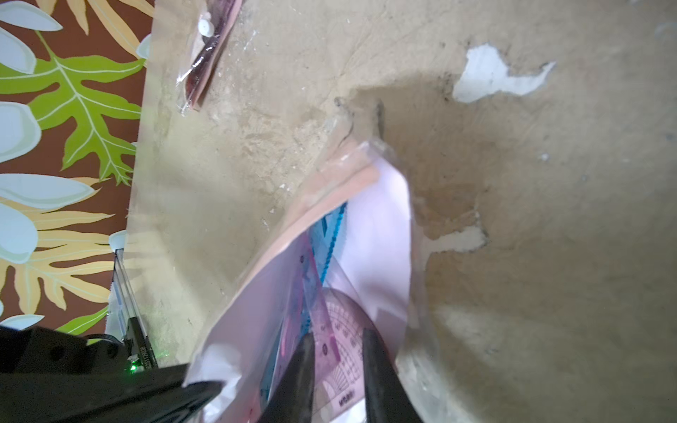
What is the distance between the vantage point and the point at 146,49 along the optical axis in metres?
0.463

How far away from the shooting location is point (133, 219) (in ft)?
1.499

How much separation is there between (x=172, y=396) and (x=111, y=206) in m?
0.591

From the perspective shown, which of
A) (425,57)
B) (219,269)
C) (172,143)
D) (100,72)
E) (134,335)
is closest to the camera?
(425,57)

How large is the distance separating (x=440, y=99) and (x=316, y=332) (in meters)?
0.124

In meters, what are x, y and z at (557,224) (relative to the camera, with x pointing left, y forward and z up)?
(-0.073, 0.078, -0.004)

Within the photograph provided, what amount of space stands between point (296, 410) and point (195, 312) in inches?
9.90

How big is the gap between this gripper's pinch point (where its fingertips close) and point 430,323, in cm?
4.1

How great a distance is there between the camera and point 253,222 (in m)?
0.193

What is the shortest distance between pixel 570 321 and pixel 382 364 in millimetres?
62

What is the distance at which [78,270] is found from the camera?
49.8cm

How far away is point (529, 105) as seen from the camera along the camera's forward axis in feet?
0.276

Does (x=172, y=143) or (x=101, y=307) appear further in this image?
(x=101, y=307)

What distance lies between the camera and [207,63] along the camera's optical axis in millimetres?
242

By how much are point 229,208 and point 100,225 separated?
19.22 inches

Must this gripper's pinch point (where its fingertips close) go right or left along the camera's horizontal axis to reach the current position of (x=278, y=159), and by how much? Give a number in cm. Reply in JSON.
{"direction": "left", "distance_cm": 4.3}

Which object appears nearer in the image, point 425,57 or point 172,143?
point 425,57

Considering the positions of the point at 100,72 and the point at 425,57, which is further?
the point at 100,72

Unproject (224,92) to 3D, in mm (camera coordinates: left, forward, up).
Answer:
(110, 233, 108)

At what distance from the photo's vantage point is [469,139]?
9.6cm

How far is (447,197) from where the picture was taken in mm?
100

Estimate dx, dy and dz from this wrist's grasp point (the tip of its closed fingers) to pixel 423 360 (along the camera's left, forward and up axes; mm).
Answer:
(-37, 9, -10)

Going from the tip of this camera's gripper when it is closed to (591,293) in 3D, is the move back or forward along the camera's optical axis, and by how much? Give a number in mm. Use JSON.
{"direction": "back", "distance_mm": 22}

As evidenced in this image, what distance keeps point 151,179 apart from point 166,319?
0.207 metres

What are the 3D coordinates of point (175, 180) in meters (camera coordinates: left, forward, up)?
(0.213, 0.313, 0.037)

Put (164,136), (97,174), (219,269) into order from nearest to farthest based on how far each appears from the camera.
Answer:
(219,269) < (164,136) < (97,174)

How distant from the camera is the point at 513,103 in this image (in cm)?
8.7
